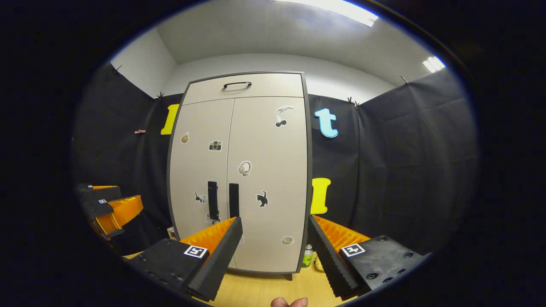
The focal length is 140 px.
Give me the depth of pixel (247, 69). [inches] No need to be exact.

56 in.

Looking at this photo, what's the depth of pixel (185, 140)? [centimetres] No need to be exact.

44 cm.

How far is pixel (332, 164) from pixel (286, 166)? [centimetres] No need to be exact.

71 cm.

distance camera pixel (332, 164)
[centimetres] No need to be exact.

100 cm.

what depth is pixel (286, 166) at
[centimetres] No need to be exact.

42 cm.

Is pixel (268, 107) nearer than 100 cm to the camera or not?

Yes.

